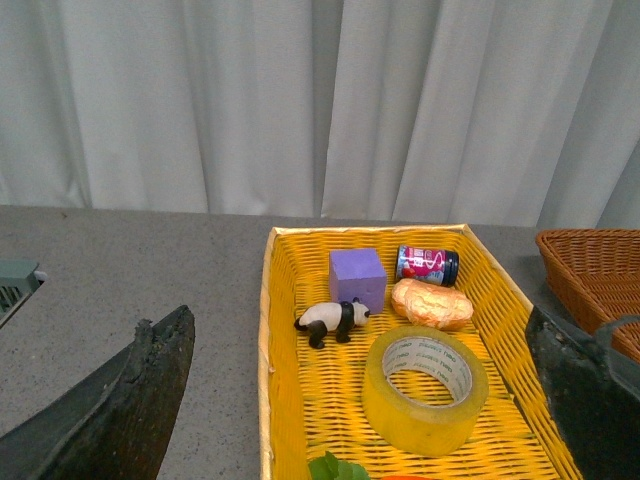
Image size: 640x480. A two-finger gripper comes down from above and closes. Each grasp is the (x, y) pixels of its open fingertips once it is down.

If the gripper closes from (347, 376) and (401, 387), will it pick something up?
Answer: Yes

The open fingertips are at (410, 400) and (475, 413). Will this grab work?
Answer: No

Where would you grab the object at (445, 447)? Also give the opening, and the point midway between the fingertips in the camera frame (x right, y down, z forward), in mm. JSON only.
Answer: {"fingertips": [[447, 399], [491, 415]], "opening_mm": 40, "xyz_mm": [141, 152, 373]}

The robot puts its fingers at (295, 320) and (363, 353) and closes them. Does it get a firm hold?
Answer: No

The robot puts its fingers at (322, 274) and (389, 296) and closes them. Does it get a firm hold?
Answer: Yes

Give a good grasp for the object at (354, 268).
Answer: [[323, 289], [391, 299]]

